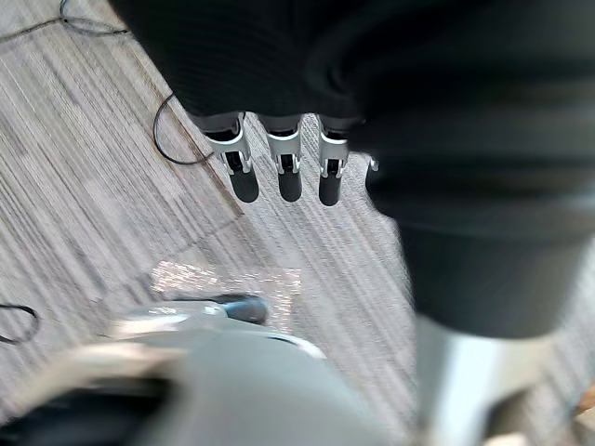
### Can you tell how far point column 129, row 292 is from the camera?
It's 582 millimeters away.

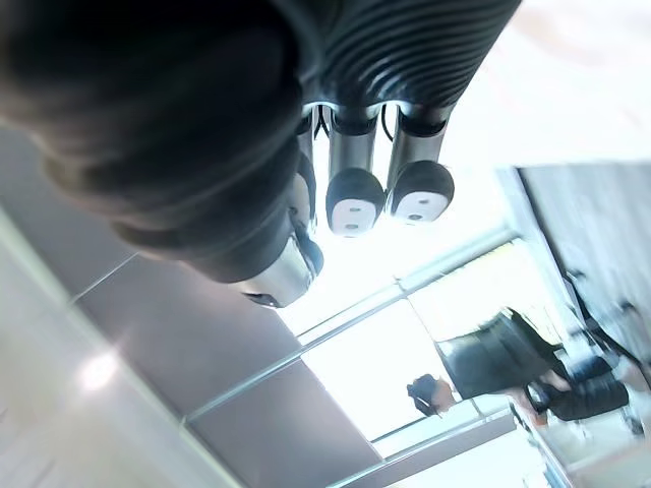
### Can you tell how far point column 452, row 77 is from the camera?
It's 81 millimeters away.

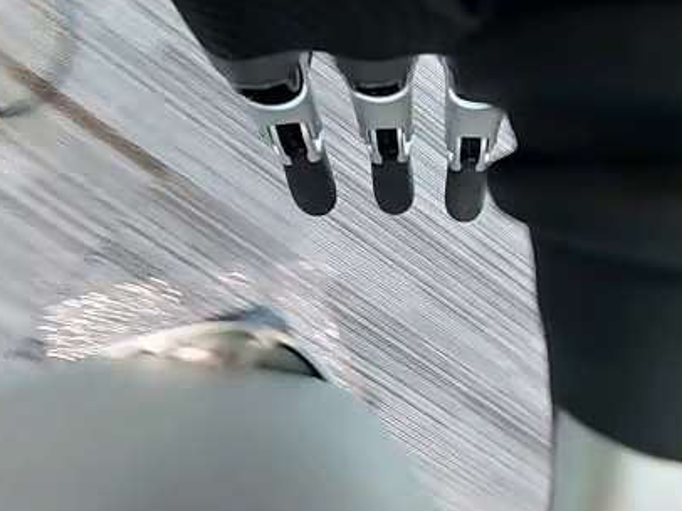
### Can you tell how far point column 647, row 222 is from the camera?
It's 52 millimeters away.

